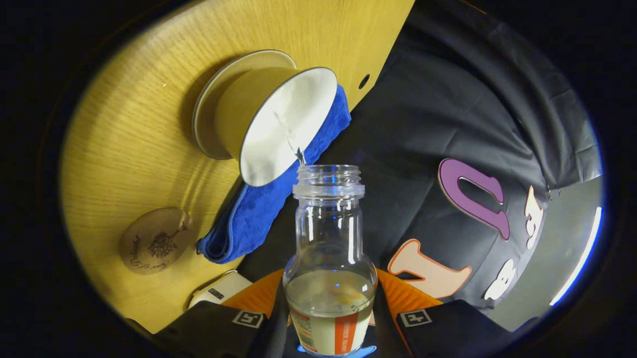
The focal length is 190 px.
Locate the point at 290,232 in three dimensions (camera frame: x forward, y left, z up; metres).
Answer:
(0.503, 0.083, -0.176)

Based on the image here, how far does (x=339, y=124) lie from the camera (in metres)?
0.402

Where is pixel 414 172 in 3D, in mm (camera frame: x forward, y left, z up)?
(521, -305, 27)

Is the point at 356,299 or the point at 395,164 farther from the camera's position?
the point at 395,164

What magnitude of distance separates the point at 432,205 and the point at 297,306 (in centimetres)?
55.5

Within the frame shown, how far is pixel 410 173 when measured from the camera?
0.525 metres

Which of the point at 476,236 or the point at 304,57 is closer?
the point at 304,57

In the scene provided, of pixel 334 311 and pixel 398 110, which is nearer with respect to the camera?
pixel 334 311

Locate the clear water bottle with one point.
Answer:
(330, 246)

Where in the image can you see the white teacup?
[278, 127]

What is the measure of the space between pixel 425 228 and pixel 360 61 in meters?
0.570

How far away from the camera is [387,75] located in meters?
0.536

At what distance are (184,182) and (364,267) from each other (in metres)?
0.207

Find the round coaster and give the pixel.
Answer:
(151, 240)

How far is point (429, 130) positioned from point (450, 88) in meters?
0.228

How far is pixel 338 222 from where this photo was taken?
0.098 meters

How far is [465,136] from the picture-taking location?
1.473 ft

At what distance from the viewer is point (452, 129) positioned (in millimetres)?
466

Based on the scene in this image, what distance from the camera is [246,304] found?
0.245 feet

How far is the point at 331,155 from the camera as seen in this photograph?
60.4 cm
